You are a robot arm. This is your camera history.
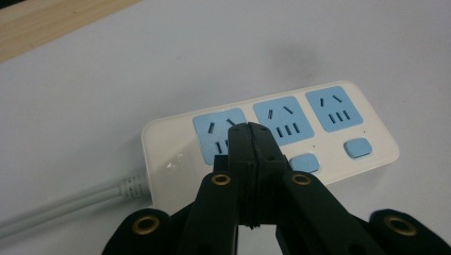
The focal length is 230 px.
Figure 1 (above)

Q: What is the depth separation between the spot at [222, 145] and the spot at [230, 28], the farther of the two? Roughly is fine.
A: By about 0.09 m.
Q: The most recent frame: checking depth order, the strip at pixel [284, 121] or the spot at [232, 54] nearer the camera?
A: Pretty sure it's the strip at pixel [284, 121].
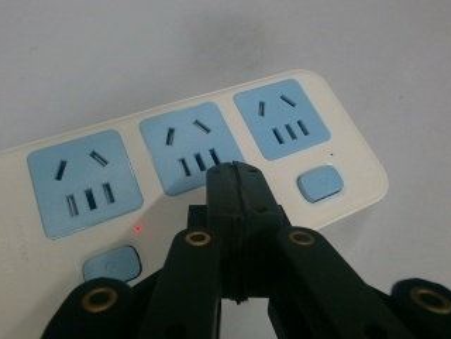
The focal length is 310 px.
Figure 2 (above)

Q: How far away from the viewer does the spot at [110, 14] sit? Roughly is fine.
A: Looks like 0.18 m.
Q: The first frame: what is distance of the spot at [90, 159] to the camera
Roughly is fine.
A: It's roughly 0.16 m from the lens.
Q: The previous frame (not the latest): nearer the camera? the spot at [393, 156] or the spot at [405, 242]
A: The spot at [405, 242], it seems.
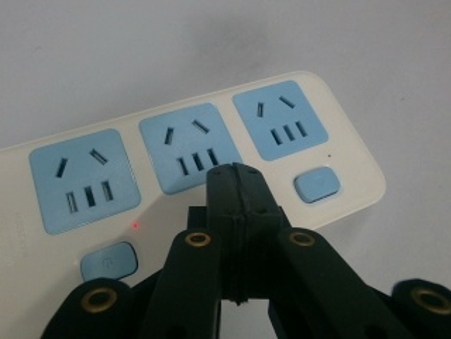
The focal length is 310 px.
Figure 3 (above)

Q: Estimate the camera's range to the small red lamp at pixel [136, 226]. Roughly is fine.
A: It's 0.11 m away.
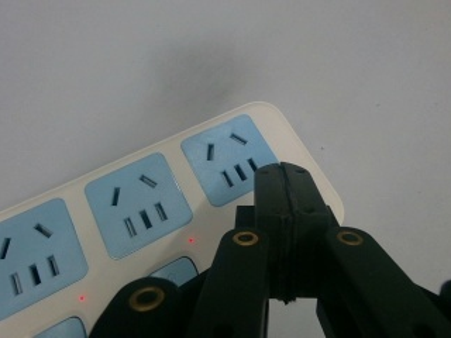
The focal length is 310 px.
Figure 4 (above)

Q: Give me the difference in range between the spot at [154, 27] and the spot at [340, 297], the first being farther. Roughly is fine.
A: Estimated 0.14 m.
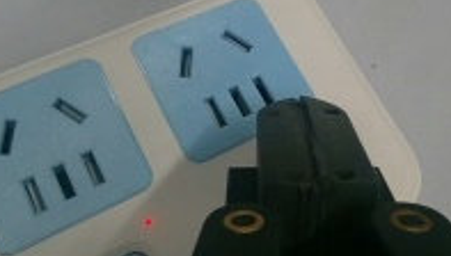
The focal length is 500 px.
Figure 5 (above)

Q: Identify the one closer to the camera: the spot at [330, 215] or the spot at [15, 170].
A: Looks like the spot at [330, 215].
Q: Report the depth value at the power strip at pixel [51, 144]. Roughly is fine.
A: Somewhere near 0.11 m.
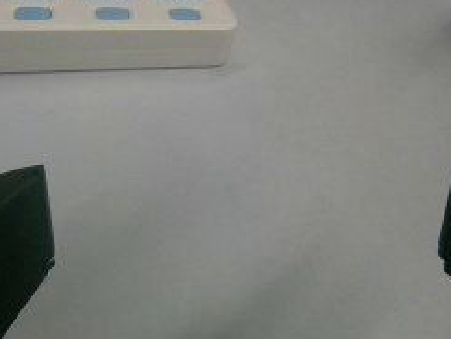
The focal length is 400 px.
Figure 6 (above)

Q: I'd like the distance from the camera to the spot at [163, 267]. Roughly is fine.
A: Estimated at 0.16 m.
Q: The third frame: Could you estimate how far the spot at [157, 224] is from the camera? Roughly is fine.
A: About 0.11 m.
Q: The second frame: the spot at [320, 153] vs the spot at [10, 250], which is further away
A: It would be the spot at [320, 153].
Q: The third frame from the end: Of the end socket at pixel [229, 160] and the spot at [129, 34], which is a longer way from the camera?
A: I'd go with the spot at [129, 34].
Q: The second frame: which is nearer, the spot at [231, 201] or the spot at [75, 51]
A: The spot at [231, 201], by the look of it.
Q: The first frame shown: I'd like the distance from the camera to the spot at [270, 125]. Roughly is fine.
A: It's 0.15 m away.
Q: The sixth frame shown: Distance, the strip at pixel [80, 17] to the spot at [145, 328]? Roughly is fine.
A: They're about 0.16 m apart.
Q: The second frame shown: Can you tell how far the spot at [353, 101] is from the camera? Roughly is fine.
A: Maybe 0.19 m.
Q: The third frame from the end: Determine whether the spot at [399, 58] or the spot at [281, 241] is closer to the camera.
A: The spot at [281, 241] is nearer.
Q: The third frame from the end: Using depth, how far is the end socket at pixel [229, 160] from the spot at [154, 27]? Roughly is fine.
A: ~0.12 m
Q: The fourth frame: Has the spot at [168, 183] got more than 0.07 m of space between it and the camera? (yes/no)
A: yes
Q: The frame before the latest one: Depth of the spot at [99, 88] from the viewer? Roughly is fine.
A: 0.11 m or so.
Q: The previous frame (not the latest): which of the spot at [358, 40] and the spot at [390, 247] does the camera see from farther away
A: The spot at [358, 40] lies farther out.
